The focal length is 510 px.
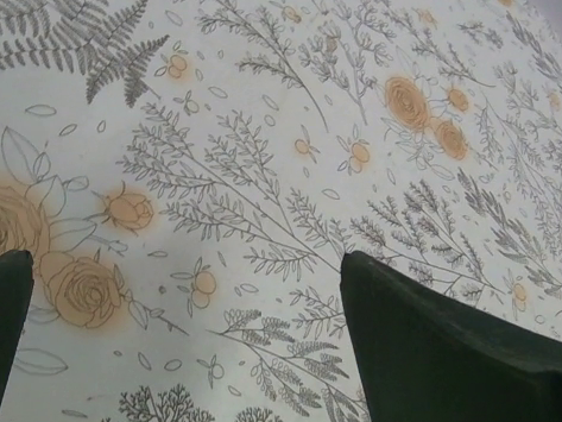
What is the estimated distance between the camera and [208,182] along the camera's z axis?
23.6 centimetres

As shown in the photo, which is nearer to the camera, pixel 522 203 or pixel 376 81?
pixel 376 81

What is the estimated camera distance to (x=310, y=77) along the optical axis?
30.0 cm

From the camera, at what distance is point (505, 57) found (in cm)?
44.2

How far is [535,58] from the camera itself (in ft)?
1.544

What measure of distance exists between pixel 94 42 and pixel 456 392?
20.5cm

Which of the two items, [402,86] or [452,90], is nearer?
[402,86]

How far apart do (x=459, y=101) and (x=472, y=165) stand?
0.164 ft

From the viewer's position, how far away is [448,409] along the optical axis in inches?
3.72

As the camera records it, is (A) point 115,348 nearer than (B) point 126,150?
Yes

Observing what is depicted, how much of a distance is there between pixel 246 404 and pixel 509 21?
0.407 m

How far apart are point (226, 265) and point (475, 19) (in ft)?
1.074

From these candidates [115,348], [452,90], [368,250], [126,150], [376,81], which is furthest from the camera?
[452,90]

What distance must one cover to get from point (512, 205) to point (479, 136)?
0.170ft

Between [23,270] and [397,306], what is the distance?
9.6 centimetres

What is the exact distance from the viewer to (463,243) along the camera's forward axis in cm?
33.1

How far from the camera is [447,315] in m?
0.104

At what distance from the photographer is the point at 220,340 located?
21.5cm

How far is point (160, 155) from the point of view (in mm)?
226

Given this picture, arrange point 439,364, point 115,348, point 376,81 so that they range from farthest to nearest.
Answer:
point 376,81 > point 115,348 > point 439,364

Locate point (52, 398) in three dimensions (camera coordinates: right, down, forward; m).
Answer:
(-0.080, 0.066, 0.170)

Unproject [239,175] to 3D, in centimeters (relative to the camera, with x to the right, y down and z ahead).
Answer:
(-2.1, -1.7, 24.8)

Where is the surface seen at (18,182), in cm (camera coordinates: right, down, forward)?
(-10.2, -1.1, 18.4)
